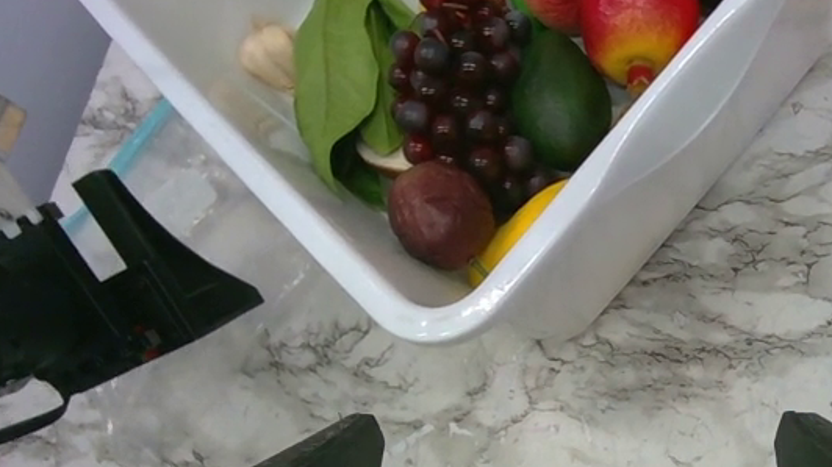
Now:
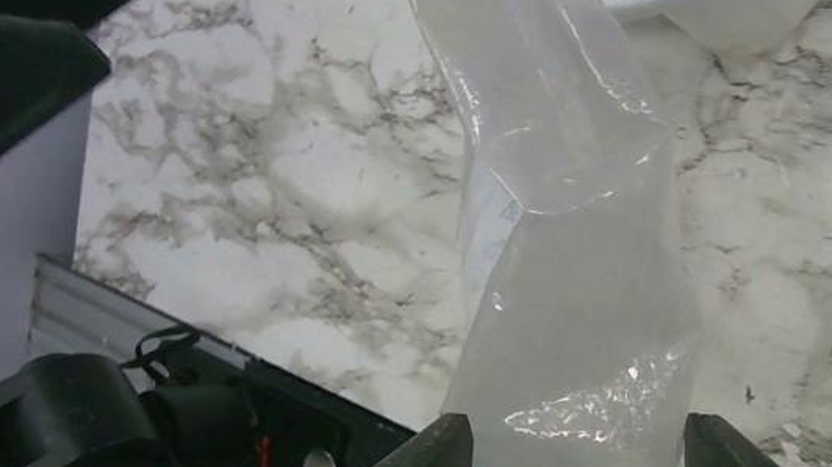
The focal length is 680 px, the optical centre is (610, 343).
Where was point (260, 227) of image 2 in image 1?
[144, 451]
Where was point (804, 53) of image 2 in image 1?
[600, 340]
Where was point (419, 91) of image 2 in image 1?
[305, 345]
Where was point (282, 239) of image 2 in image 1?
[164, 464]
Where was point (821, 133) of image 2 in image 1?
[613, 400]
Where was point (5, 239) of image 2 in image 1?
out of view
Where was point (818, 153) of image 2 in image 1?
[611, 416]
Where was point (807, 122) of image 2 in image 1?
[603, 391]
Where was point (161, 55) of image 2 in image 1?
hidden
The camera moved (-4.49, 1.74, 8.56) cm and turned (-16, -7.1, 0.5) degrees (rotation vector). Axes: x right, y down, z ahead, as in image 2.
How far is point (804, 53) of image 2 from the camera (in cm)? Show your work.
Same point in image 1: (600, 340)
Lens distortion: small
Corrected for the turn = (600, 340) rotated by (16, 7.1, -0.5) degrees = (686, 144)
Disparity in x = 686 − 804 = -118 px
Pixels from centre = 686 − 610 = 76 px
Depth = (focal length × move right − pixels from centre × move ahead) / disparity = (680 × (-4.49) − 76 × 8.56) / (-118) = (-3053.2 − 650.56) / (-118) = -3703.76 / (-118) = 31.4 cm
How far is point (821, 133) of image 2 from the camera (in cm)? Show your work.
Same point in image 1: (613, 400)
Lens distortion: small
Corrected for the turn = (613, 400) rotated by (16, 7.1, -0.5) degrees = (699, 207)
Disparity in x = 699 − 821 = -122 px
Pixels from centre = 699 − 610 = 89 px
Depth = (focal length × move right − pixels from centre × move ahead) / disparity = (680 × (-4.49) − 89 × 8.56) / (-122) = (-3053.2 − 761.84) / (-122) = -3815.04 / (-122) = 31.3 cm
